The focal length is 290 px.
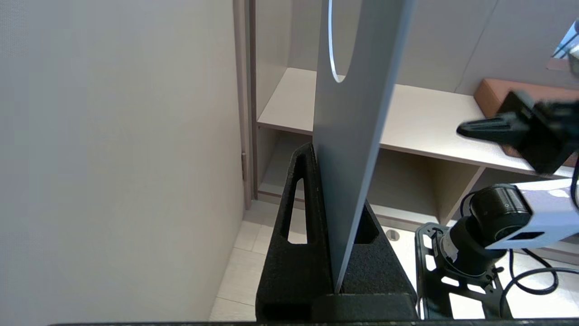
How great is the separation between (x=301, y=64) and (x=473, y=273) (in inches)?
43.65

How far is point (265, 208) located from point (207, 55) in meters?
0.74

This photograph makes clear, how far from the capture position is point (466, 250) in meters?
0.46

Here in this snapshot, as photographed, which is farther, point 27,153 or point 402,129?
point 402,129

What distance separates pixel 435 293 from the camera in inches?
18.87

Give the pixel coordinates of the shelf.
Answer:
(430, 122)

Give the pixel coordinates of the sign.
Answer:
[357,112]

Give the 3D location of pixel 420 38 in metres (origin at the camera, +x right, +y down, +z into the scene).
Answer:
(0.534, -0.510, 1.171)

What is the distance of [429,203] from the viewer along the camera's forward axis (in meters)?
1.25

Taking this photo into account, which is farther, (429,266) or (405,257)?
(405,257)

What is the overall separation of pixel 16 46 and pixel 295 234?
1.00m

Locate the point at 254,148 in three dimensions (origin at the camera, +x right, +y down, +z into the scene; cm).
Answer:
(-11.8, -6.4, 106.8)

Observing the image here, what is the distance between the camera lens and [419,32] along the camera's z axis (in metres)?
1.16

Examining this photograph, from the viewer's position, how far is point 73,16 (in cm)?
30.3

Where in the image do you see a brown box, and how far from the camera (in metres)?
[493, 90], 1.124 metres

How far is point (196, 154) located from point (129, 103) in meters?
0.25

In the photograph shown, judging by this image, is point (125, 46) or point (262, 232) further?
point (262, 232)

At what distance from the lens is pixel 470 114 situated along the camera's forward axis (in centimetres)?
115.1

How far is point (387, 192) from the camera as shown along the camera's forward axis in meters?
1.28

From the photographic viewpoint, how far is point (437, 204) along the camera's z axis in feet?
4.03
